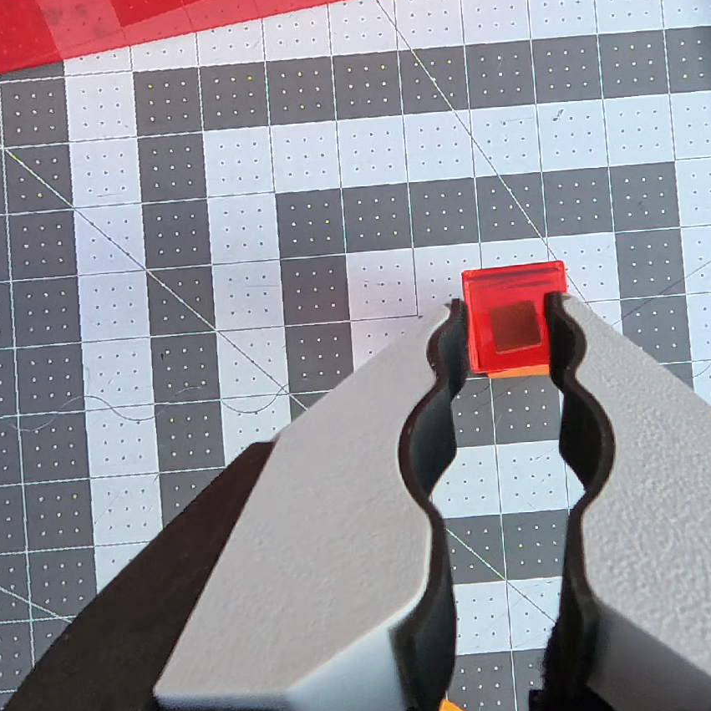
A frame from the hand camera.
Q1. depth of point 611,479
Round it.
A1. 3 in

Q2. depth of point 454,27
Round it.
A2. 10 in

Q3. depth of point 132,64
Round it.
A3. 11 in

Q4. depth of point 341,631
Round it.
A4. 3 in

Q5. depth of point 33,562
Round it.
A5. 11 in

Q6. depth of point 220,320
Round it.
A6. 11 in

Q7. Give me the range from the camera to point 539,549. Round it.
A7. 10 in

